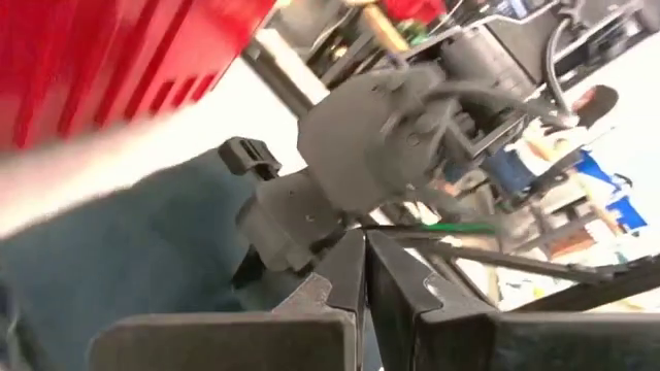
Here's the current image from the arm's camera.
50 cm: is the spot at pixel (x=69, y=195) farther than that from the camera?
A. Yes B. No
B
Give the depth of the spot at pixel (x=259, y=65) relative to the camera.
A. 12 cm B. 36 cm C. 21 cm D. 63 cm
D
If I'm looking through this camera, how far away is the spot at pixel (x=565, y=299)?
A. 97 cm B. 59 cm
B
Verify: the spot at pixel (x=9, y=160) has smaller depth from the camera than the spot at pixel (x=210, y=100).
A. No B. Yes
B
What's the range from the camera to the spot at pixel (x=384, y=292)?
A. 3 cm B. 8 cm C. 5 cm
B
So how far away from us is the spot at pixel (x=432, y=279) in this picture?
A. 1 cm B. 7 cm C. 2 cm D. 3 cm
B
